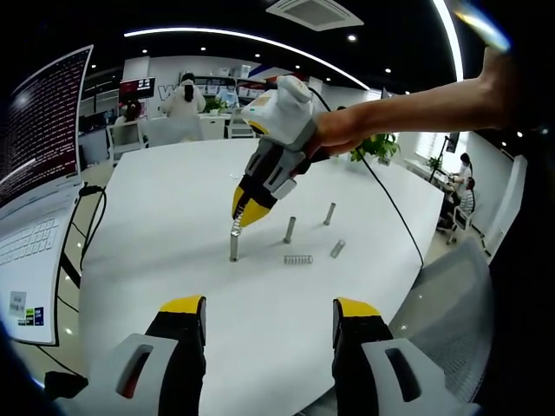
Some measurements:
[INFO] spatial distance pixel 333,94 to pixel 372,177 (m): 6.825
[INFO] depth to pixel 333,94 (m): 5.712
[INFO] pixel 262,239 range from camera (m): 0.364
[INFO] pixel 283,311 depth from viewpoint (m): 0.240
